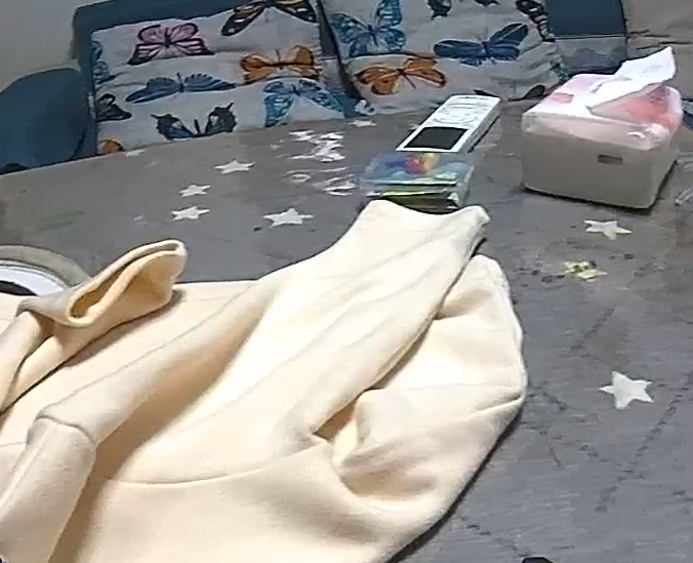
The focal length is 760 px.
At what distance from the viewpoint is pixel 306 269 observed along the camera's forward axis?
38.9cm

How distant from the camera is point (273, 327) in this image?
338mm

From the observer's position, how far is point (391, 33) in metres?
1.99

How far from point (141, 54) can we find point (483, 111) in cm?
154.5

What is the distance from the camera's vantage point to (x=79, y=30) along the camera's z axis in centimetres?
200.9

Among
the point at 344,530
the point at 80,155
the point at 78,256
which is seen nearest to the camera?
the point at 344,530

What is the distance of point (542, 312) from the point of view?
35.5 cm

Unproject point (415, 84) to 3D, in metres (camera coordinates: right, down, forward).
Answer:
(0.185, -0.511, 1.929)

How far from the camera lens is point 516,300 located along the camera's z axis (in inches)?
14.49

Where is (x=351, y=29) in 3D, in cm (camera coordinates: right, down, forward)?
(2.4, -68.4, 198.8)

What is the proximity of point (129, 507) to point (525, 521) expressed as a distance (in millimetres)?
129

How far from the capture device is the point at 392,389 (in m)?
0.30

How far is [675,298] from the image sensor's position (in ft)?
1.18

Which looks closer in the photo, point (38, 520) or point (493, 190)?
point (38, 520)

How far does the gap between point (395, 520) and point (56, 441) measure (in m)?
0.10

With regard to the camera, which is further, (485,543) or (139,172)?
(139,172)

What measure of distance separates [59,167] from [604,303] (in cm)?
49.7

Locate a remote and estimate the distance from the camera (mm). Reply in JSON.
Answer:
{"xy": [451, 127], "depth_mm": 587}

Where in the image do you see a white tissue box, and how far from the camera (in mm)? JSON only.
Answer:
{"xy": [600, 153], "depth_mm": 454}
